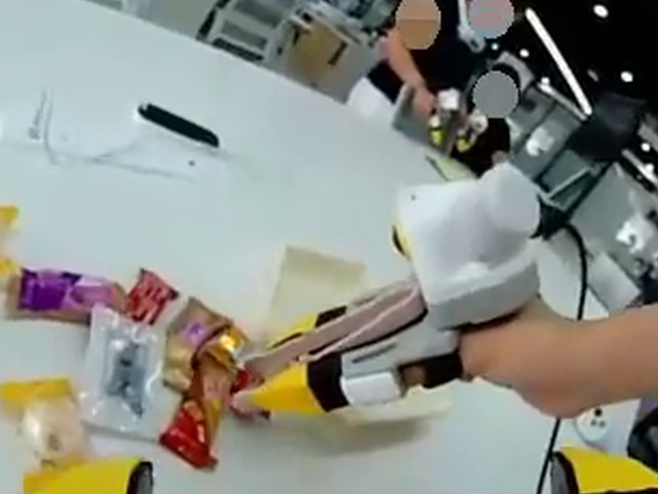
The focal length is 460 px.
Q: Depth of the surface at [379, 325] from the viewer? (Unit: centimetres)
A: 26.7
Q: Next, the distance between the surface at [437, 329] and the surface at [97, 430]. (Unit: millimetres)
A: 203
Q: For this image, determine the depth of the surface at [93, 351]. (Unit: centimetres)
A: 24.7
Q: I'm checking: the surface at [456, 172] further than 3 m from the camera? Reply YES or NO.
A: NO
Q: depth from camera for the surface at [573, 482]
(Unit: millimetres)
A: 83
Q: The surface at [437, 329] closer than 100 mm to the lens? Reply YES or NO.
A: NO
